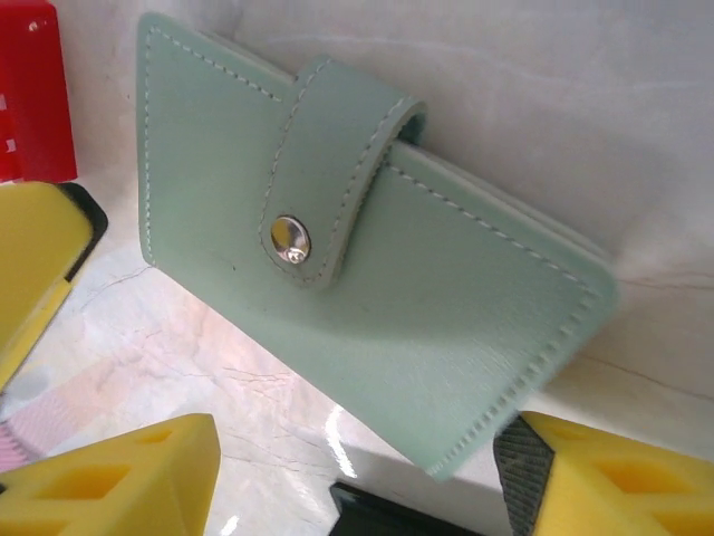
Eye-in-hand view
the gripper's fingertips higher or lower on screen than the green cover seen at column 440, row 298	lower
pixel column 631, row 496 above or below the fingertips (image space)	below
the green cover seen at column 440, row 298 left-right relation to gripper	right
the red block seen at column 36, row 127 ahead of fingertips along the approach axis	8.6 cm
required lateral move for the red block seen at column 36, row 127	left
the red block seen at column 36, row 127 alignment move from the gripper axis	11.0 cm to the left, 5.0 cm up
